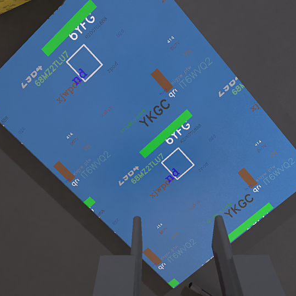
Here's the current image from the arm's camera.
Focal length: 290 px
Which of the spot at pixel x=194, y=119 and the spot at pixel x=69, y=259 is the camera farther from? spot at pixel x=69, y=259
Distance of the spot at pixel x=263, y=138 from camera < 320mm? yes
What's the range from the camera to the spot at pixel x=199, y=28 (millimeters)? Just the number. 195
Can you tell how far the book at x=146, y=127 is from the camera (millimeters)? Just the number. 193
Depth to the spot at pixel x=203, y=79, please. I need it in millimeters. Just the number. 187
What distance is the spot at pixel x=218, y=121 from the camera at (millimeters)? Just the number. 194
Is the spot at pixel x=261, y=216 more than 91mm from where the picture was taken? yes
